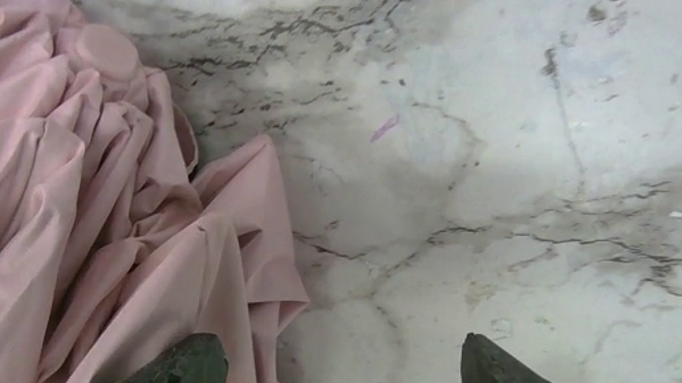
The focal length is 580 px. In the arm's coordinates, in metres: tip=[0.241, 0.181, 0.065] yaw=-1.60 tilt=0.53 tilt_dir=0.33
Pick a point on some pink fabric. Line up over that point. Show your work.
Pink fabric: at (19, 249)
Spot straight below the gripper: (375, 273)
Offset right in the picture: about -0.071 m
Offset up in the picture: about 0.029 m
Picture right, in the arm's axes = (cos(yaw), sin(yaw)) = (cos(-1.60), sin(-1.60)) = (-0.029, -1.000)
Picture up, in the arm's axes = (-sin(yaw), cos(yaw)) = (1.000, -0.029)
Move = offset right * picture right + offset up * picture up = -0.071 * (-0.029, -1.000) + 0.029 * (1.000, -0.029) = (0.031, 0.070) m
New position = tip + move = (0.241, 0.181) + (0.031, 0.070) = (0.272, 0.251) m
Distance to move = sqrt(0.031^2 + 0.070^2) = 0.077 m
Lined up before moving (within 0.02 m)? 0.077 >= 0.02, so no
